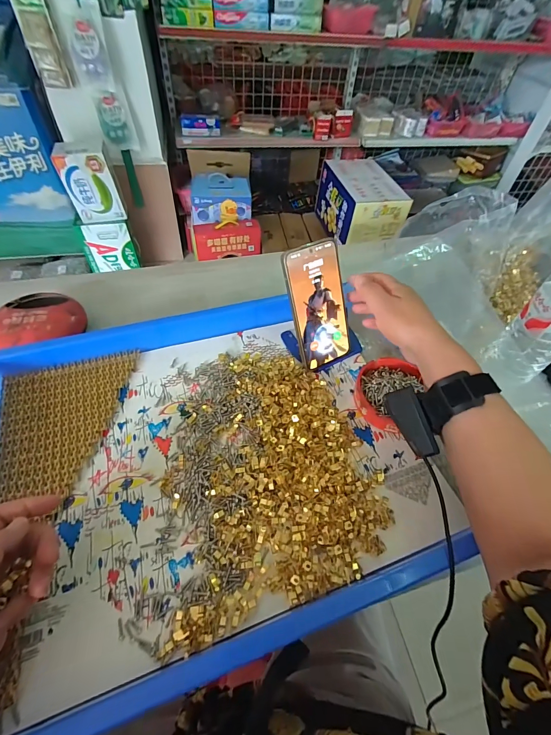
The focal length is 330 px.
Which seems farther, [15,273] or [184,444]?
[15,273]

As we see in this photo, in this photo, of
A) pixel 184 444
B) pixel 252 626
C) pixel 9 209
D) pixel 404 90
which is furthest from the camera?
pixel 404 90

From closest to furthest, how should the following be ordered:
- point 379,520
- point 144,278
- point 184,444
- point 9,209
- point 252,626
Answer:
point 252,626
point 379,520
point 184,444
point 144,278
point 9,209

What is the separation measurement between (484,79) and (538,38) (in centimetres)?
31.6

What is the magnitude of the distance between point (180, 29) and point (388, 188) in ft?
3.403

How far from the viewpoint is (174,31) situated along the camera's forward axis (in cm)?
130.5

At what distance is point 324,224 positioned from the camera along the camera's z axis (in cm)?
175.0

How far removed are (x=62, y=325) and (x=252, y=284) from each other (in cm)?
32.2

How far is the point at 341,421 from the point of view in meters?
0.409

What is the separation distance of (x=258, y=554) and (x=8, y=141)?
5.737 feet

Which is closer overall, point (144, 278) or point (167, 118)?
point (144, 278)

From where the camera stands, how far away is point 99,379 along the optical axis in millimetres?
423

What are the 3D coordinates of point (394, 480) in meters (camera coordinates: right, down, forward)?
(0.132, 0.126, 0.371)

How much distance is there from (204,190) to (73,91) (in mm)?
548

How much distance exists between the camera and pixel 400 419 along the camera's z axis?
33.3 centimetres

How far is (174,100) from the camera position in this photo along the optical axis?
1643 mm

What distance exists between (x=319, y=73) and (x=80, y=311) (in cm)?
193.5

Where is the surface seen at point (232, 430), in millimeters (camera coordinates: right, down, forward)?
(-50, 73, 391)

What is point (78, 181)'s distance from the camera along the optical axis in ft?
4.316

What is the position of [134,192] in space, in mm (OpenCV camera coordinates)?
(-656, -815, 1557)

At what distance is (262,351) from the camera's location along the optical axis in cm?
47.4

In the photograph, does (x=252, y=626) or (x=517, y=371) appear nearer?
(x=252, y=626)

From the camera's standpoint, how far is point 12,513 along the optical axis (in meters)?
0.259
